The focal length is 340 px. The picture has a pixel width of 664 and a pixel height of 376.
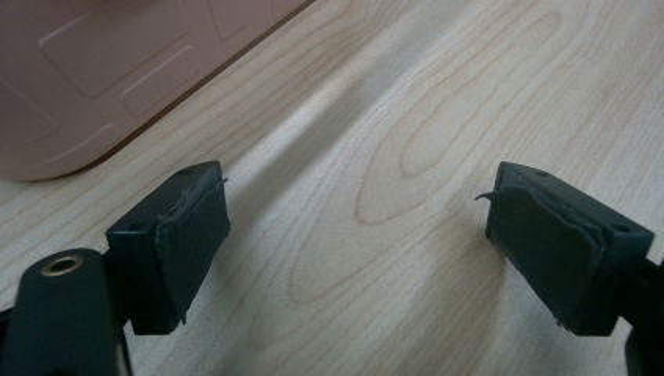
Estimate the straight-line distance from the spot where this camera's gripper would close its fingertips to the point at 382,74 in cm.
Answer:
4.8

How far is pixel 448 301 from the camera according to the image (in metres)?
0.09

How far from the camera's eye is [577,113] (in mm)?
121

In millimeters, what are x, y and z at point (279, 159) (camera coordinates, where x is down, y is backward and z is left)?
(-10, -112, 17)

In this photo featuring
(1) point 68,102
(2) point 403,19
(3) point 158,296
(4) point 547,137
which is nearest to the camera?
(3) point 158,296

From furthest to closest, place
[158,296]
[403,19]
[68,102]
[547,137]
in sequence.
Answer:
[403,19]
[547,137]
[68,102]
[158,296]

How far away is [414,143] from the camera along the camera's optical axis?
4.52 inches

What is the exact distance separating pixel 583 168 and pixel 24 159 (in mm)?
169

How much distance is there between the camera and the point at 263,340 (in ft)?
0.29

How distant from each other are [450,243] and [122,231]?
83 mm

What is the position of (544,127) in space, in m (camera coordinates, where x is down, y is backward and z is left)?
(-0.021, -0.118, -0.074)

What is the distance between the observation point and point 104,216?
10.3 centimetres

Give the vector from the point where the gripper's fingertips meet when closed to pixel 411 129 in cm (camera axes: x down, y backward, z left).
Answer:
(-2.2, -0.6, -1.7)

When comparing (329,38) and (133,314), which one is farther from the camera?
(329,38)

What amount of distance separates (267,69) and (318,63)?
0.064 feet

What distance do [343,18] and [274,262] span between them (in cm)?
10.3

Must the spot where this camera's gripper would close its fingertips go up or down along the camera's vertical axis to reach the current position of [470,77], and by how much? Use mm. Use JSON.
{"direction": "up", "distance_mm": 44}

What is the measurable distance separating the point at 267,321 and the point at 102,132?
0.07m

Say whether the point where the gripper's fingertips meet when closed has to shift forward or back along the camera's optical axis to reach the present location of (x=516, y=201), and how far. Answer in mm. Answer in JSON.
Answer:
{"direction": "back", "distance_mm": 30}

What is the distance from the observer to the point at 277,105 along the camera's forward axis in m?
0.12

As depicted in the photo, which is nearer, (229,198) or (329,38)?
(229,198)

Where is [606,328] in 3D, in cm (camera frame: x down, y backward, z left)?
(2.7, -6.4, -5.2)

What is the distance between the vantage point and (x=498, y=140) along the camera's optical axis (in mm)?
116

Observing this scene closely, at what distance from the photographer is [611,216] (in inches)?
2.49

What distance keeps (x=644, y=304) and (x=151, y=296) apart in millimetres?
88

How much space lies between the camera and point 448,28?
137 millimetres
